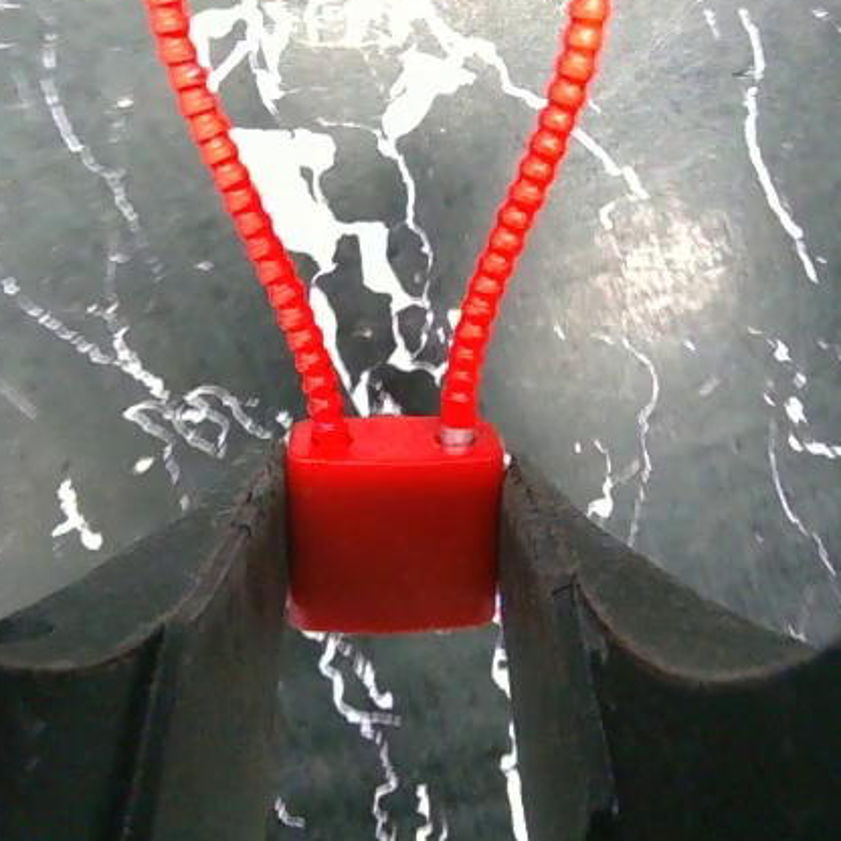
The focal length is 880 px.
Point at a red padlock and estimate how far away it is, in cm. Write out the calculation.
Location: (397, 494)
Endpoints: (396, 417), (396, 631)
Size in the image = 631 - 417 = 214 px
Actual size ≈ 3.5 cm
Depth = focal length * actual size / size in the image = 880 * 3.5 / 214 = 14.4 cm
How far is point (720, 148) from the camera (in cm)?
16.8
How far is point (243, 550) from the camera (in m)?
0.099
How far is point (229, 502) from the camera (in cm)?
11.6
